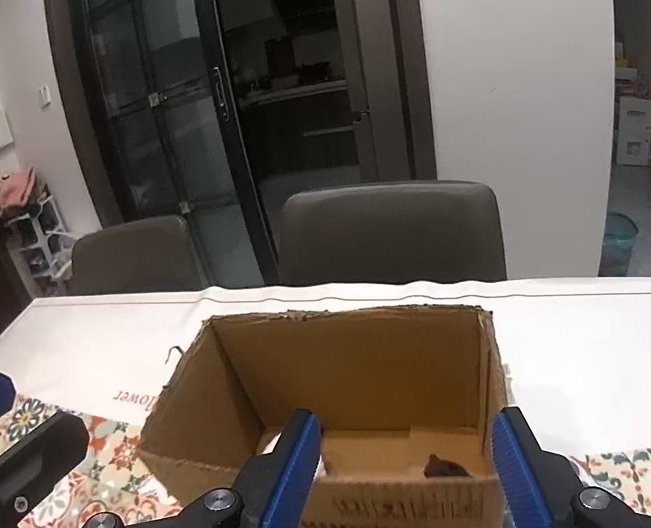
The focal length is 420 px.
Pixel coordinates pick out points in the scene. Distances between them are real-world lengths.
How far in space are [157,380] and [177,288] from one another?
0.266 metres

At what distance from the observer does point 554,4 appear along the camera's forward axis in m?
0.929

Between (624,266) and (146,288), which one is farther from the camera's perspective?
(624,266)

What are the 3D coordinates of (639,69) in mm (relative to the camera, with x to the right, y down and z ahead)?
(2449, -1726, 2494)

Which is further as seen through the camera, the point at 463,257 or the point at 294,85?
the point at 294,85

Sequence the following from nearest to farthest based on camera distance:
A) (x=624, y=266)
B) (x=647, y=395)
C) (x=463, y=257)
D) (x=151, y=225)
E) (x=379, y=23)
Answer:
(x=647, y=395) < (x=463, y=257) < (x=151, y=225) < (x=379, y=23) < (x=624, y=266)

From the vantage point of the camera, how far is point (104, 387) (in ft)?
1.801

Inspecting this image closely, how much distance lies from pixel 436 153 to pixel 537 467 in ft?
4.315

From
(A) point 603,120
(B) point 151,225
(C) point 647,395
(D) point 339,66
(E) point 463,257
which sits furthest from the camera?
(D) point 339,66

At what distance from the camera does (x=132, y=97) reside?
1.604 meters

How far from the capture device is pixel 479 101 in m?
1.165

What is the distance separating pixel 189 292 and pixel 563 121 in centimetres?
114.7

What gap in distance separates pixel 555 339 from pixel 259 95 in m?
3.357

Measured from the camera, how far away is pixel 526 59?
1.049 m

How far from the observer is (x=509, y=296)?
524 mm

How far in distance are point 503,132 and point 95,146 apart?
1.726m

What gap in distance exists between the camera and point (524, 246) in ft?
4.458

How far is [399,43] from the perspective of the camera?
45.39 inches

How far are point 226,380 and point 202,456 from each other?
0.076 m

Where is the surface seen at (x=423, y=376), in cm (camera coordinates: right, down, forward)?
(7.9, 9.2, 32.9)

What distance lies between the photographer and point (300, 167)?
3520mm

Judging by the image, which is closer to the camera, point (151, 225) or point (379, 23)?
point (151, 225)

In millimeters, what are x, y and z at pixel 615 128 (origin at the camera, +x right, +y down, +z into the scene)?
(2195, -1144, 2614)
